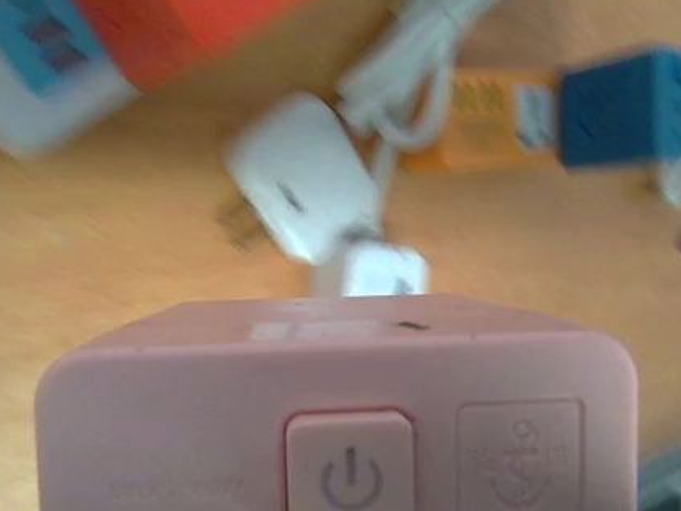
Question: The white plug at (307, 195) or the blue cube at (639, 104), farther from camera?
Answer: The blue cube is further away.

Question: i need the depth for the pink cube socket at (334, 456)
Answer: Maybe 5.8cm.

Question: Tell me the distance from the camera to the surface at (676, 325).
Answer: It's about 51.7cm away.

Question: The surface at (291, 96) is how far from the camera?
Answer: 29.8cm.

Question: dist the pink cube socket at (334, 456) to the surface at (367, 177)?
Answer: Close to 25.4cm.

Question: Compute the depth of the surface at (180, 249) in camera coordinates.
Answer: 26.8cm, roughly.

